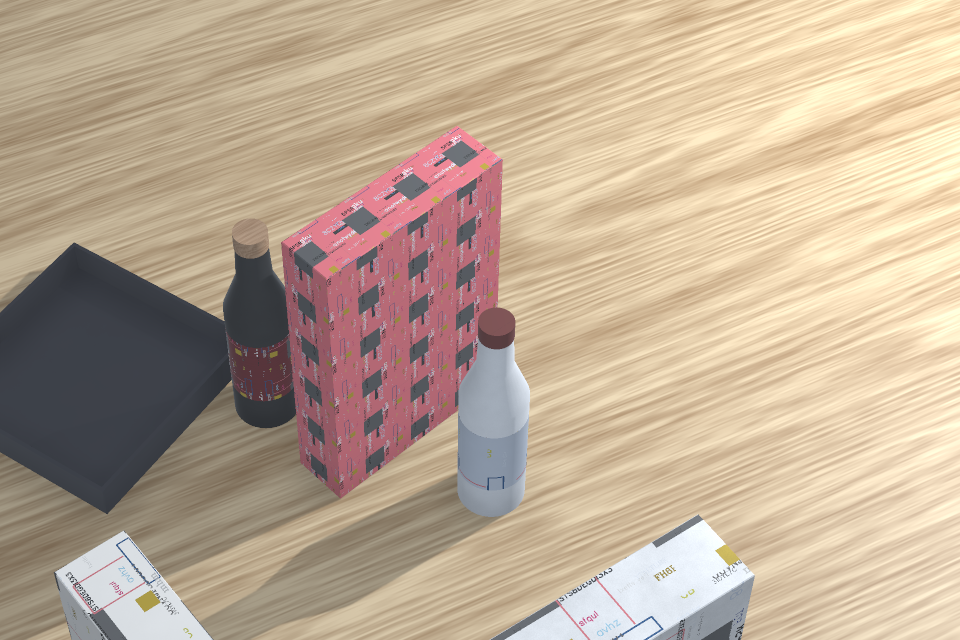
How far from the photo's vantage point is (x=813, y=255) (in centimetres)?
198.1

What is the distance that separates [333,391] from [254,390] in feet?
0.487

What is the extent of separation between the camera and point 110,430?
1.825 meters

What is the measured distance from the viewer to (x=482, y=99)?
6.941 feet

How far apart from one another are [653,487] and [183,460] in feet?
1.382

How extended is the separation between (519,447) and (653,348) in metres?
0.243

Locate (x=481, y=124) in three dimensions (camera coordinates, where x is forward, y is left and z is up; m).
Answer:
(2.092, -0.002, 0.203)

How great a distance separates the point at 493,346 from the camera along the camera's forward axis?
5.309 feet

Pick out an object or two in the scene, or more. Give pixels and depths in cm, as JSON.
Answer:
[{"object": "bottle", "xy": [258, 332], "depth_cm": 173.0}, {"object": "tray", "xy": [102, 374], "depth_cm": 186.7}]

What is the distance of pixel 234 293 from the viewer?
171.9 centimetres

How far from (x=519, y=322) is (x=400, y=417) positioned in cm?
19.7

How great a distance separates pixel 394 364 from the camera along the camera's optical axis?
5.623 ft

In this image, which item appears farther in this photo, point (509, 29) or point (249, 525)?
point (509, 29)

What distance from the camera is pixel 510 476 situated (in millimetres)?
1736

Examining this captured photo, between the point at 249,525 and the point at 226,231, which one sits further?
the point at 226,231

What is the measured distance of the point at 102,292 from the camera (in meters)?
1.931

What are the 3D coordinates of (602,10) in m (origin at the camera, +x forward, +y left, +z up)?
(2.209, -0.134, 0.339)
